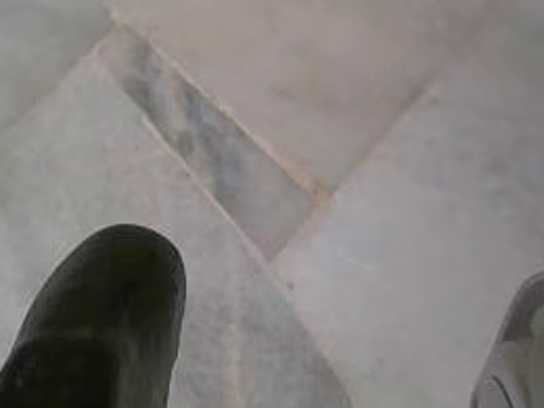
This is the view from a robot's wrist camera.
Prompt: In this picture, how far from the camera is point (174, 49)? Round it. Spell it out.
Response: Sixty-two centimetres.

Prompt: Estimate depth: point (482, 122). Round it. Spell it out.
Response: Fifty-eight centimetres.

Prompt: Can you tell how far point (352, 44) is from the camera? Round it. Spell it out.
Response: Sixty centimetres.

